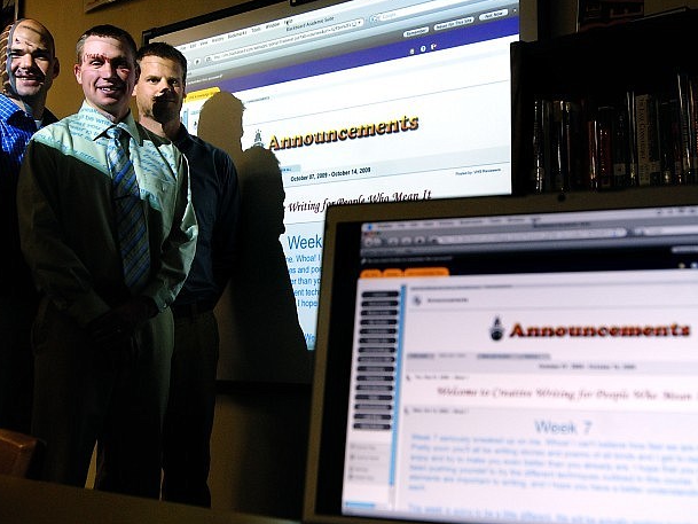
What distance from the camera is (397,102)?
2.29 metres

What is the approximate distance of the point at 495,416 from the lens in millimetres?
600

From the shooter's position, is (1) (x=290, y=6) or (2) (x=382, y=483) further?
(1) (x=290, y=6)

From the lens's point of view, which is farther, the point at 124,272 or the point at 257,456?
the point at 257,456

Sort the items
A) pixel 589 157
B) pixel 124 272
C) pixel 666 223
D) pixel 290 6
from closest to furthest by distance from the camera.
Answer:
pixel 666 223
pixel 589 157
pixel 124 272
pixel 290 6

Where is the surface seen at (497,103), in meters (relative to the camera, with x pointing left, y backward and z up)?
(-0.40, -2.09, 0.43)

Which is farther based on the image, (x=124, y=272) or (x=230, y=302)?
(x=230, y=302)

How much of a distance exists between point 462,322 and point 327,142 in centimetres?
188

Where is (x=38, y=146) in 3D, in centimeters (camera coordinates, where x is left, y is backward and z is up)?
(86, -220, 32)

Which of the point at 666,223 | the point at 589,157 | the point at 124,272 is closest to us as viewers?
the point at 666,223

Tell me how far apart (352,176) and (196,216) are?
0.53m

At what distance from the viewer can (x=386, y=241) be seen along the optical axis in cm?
68

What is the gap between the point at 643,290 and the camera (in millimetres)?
580

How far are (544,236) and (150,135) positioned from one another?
2.05 metres

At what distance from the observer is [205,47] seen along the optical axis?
2.83m

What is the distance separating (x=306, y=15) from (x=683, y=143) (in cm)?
147

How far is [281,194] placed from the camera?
2.59 metres

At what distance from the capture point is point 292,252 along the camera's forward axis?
2.55 meters

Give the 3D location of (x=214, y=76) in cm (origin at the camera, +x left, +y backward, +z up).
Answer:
(48, -279, 66)

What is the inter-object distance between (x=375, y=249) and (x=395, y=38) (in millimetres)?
1765

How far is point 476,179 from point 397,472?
1.56 m

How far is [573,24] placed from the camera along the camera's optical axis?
2.05 meters

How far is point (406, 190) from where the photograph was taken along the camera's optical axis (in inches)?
88.2
